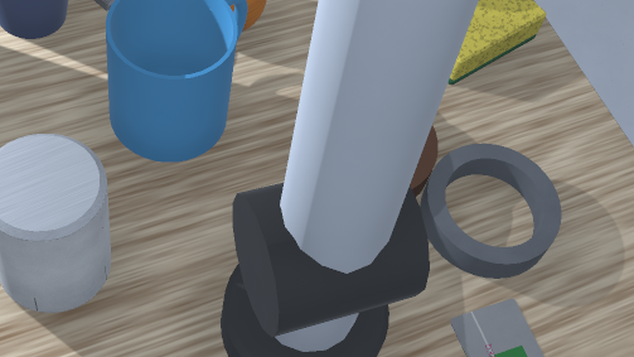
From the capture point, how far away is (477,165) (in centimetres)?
77.0

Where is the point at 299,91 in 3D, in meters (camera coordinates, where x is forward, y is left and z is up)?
(0.799, 0.014, 0.069)

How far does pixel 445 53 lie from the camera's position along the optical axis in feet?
1.348

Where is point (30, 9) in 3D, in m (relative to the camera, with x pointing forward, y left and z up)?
(0.750, 0.212, 0.125)

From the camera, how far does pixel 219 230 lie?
2.378ft

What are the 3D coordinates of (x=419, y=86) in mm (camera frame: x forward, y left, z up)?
(423, -43, 39)

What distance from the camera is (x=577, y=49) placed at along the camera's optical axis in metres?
1.879

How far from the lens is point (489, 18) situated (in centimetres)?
82.6

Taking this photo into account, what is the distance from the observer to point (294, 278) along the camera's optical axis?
0.544 metres

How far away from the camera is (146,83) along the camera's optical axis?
66.8 cm

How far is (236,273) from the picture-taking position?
672mm

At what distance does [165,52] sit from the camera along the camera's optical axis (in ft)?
2.531
